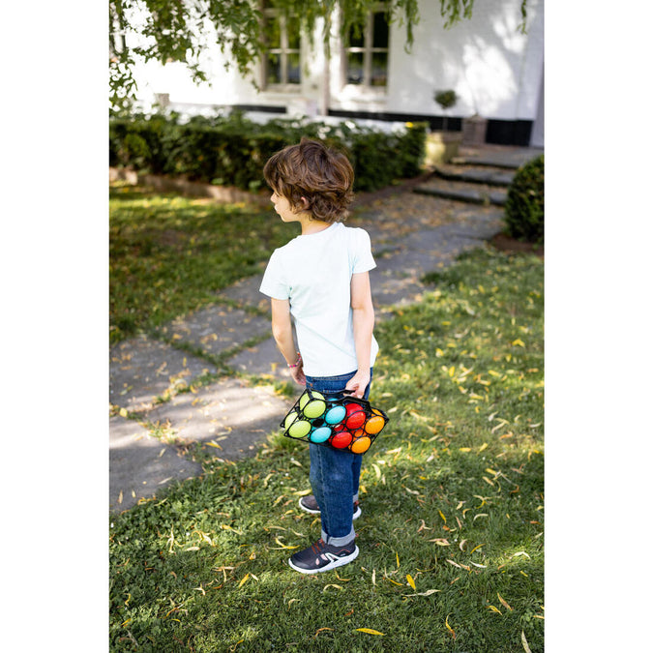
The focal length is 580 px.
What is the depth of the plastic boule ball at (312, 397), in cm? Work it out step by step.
Edge pixels: (299, 400), (324, 400)
Real size ≈ 8.4 cm
Size in pixels = 324 − 299 = 25 px
Depth = focal length × real size ÷ size in pixels = 580 × 8.4 ÷ 25 = 194.9 cm
